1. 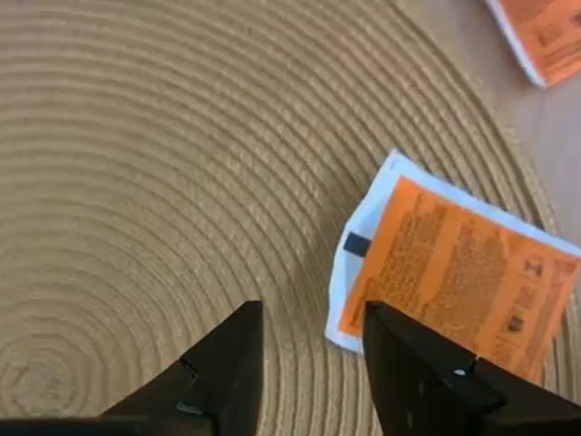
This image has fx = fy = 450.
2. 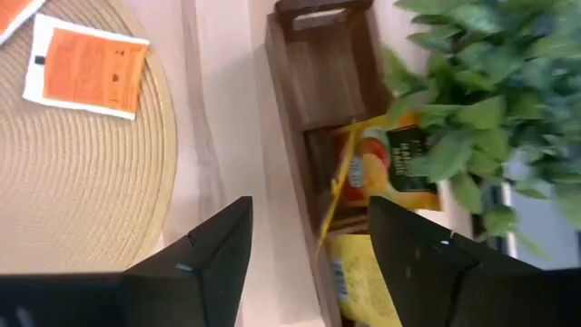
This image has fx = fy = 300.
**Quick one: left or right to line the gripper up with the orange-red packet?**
left

